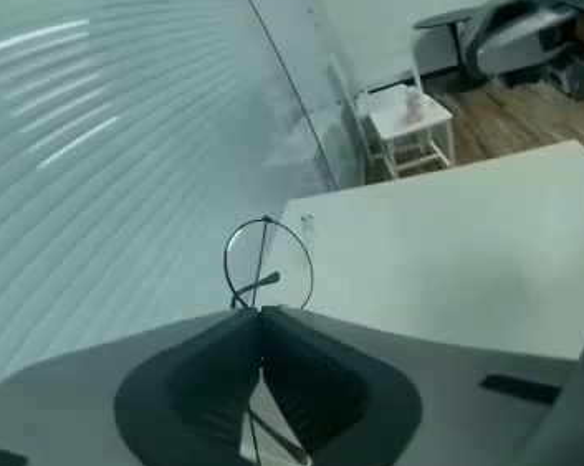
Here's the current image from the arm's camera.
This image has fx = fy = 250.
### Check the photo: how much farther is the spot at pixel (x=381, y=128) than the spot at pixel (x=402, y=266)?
It's 102.3 centimetres deeper.

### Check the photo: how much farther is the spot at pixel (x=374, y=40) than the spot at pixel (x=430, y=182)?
It's 176.1 centimetres deeper.

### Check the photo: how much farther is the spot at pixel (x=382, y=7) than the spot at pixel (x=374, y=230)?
It's 155.2 centimetres deeper.

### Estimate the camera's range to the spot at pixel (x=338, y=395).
Looks like 7.4 centimetres.

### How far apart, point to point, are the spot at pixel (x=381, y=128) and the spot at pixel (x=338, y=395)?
About 156.2 centimetres apart.

